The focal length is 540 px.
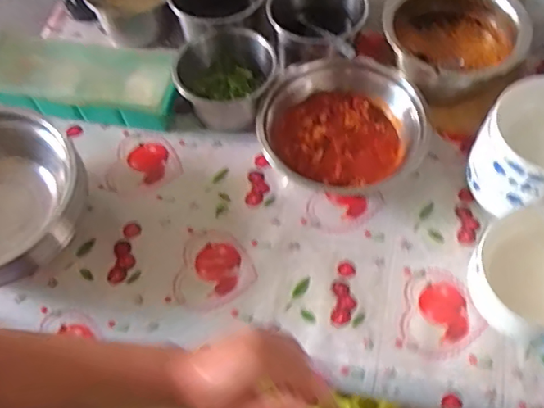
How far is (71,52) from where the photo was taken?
871 mm

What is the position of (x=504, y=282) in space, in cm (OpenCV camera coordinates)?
(31.2, 10.5, 70.8)

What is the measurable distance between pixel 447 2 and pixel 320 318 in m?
0.535

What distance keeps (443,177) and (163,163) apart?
0.418 m

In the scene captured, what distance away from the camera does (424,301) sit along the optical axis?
0.699m

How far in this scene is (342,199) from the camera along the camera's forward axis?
76.6cm

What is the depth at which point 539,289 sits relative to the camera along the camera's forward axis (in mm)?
692

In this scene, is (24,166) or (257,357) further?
(24,166)

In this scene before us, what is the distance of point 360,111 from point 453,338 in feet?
1.194

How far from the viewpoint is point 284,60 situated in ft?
2.925

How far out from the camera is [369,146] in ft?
2.646

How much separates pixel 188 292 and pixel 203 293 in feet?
0.070

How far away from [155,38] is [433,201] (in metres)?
0.547

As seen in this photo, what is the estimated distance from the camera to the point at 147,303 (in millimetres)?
720

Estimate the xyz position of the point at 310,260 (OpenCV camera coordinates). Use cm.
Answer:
(5.2, 7.8, 73.2)

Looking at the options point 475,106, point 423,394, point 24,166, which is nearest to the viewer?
point 423,394

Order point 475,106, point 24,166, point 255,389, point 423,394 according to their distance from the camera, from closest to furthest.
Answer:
point 255,389
point 423,394
point 24,166
point 475,106

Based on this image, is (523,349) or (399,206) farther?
(399,206)

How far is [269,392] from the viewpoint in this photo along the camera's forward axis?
16.08 inches

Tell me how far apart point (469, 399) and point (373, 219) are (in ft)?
0.867

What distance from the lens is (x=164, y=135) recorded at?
2.779 feet

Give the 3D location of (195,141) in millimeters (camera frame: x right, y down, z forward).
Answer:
(-118, -97, 837)

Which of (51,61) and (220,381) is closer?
(220,381)
